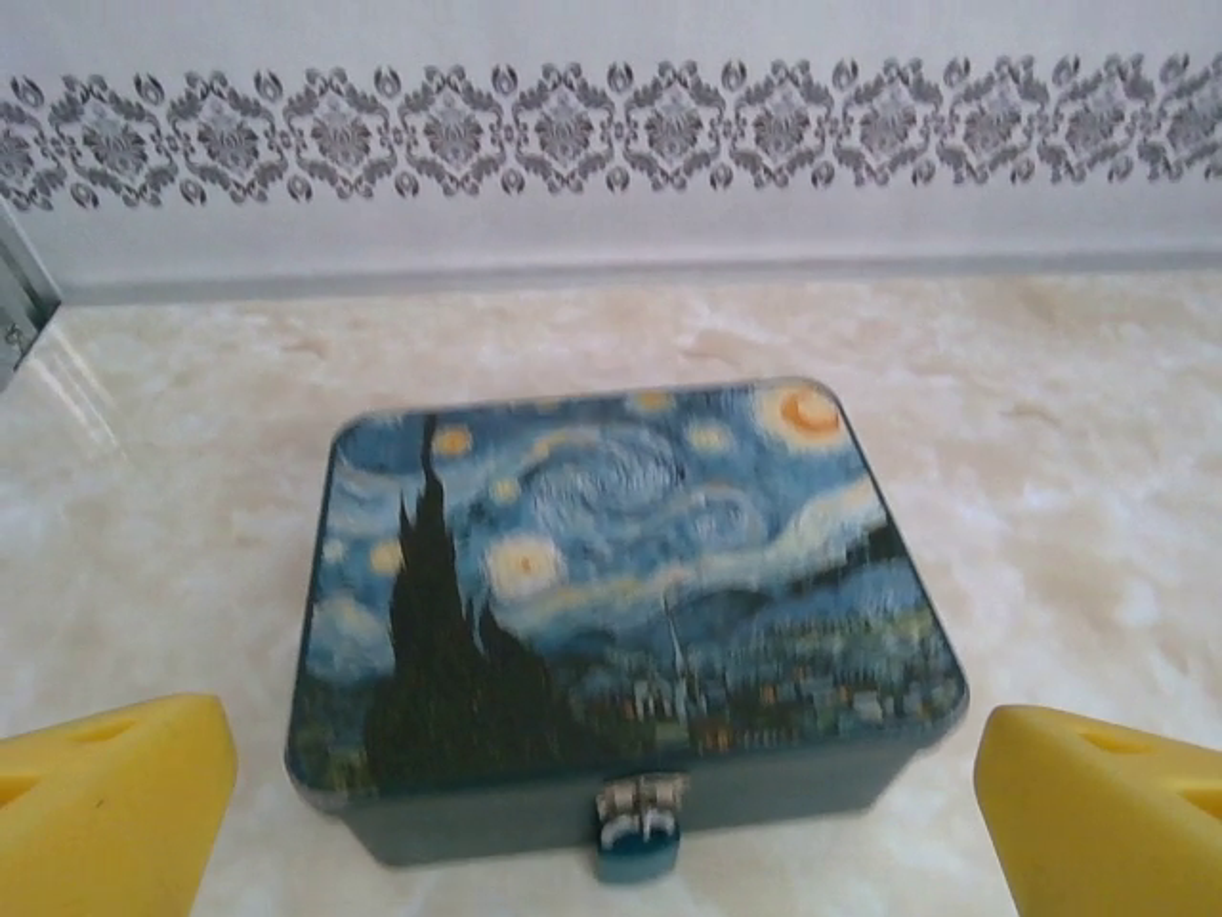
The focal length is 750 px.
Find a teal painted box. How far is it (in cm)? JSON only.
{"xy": [575, 597], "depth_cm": 20.9}
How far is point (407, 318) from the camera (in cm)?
41.4
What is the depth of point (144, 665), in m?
0.28
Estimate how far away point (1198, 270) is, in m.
0.45
